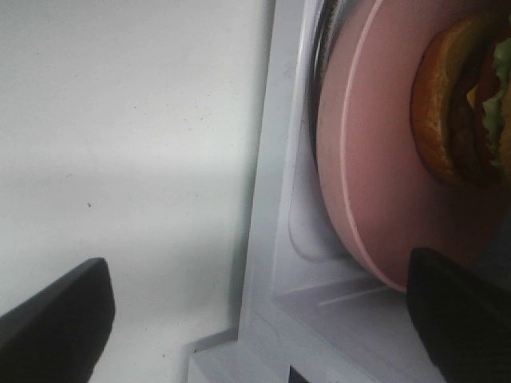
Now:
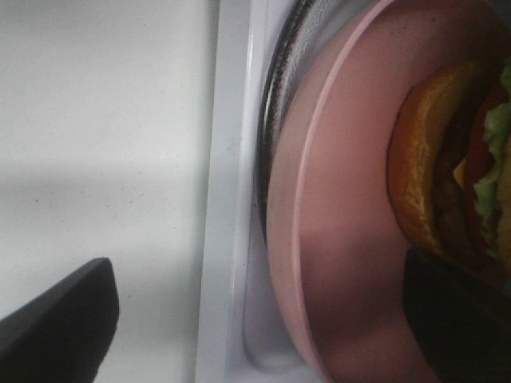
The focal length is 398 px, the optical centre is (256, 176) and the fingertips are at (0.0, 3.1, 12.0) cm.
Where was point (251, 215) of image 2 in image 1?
[300, 127]
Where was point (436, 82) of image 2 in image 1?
[456, 26]
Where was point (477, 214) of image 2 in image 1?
[484, 127]
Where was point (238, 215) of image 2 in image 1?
[290, 125]
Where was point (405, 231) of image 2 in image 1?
[424, 159]
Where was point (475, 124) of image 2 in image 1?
[486, 56]
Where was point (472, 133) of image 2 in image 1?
[483, 63]
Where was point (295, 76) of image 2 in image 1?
[342, 14]
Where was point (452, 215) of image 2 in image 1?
[463, 133]
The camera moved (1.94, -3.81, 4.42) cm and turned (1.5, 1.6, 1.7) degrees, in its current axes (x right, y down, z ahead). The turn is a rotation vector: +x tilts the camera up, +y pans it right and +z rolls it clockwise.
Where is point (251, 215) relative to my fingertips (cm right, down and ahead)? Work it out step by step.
In image 1: (300, 127)
Lens distortion: small
Without the rotation = (300, 127) rotated by (-1.5, -1.6, -1.7) degrees = (287, 137)
Shift in y = 137 - 215 = -78 px
Pixels from centre = 137 - 176 = -39 px
Depth = (focal length * move down - pixels from centre * move ahead) / shift = (398 * (-3.81) - (-39) * 4.42) / (-78) = (-1516.38 - (-172.38)) / (-78) = -1344 / (-78) = 17.2 cm
Right of the camera = (x - centre x) * depth / focal length = (251 - 256) * 17.2 / 398 = -0.2 cm
Down from the camera = (y - centre y) * depth / focal length = (215 - 176) * 17.2 / 398 = 1.7 cm
From the fingertips = (right, down, depth) - fingertips = (-0.2, 1.7, 17.2) - (0.0, 3.1, 12.0) = (-0.2, -1.4, 5.2) cm
Between the fingers? no
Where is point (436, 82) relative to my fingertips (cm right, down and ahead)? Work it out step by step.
In image 1: (456, 26)
Lens distortion: small
Without the rotation = (456, 26) rotated by (-1.5, -1.6, -1.7) degrees = (436, 34)
Shift in y = 34 - 82 = -48 px
Pixels from centre = 34 - 176 = -142 px
Depth = (focal length * move down - pixels from centre * move ahead) / shift = (398 * (-3.81) - (-142) * 4.42) / (-48) = (-1516.38 - (-627.64)) / (-48) = -888.74 / (-48) = 18.5 cm
Right of the camera = (x - centre x) * depth / focal length = (436 - 256) * 18.5 / 398 = 8.4 cm
Down from the camera = (y - centre y) * depth / focal length = (82 - 176) * 18.5 / 398 = -4.4 cm
From the fingertips = (right, down, depth) - fingertips = (8.4, -4.4, 18.5) - (0.0, 3.1, 12.0) = (8.4, -7.5, 6.5) cm
Between the fingers? no
